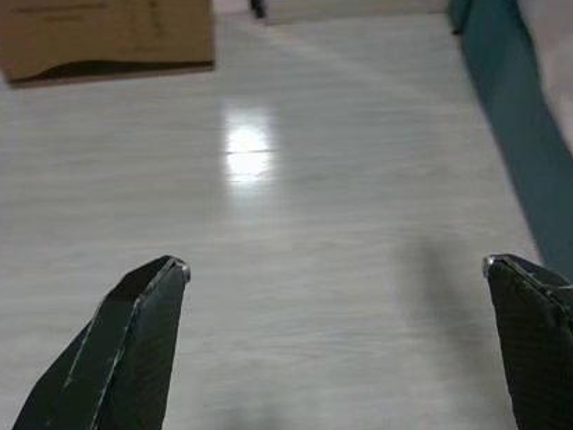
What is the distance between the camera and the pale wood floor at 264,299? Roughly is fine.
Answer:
89 centimetres
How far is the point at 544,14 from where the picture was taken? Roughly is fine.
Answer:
82 centimetres
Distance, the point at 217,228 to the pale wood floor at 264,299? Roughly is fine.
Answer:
15 centimetres
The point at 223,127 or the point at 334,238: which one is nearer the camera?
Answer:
the point at 334,238
